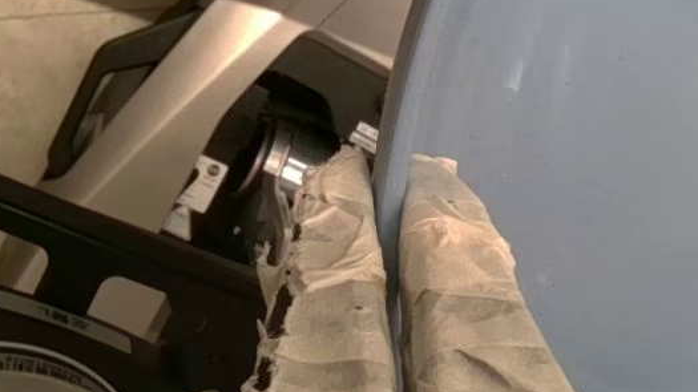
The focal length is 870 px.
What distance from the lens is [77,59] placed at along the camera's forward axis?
3.459 ft

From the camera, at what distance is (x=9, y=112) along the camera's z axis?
1053 millimetres

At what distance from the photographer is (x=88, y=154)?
0.84 m

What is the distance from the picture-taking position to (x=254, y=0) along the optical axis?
2.733 ft

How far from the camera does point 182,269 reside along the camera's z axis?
0.833ft

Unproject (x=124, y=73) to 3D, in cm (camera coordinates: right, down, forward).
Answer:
(-22.9, -12.4, 87.3)

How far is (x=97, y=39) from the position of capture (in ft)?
3.44

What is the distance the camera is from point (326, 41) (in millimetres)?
861

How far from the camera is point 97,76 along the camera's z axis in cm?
88.6

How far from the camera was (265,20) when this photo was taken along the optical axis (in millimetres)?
826
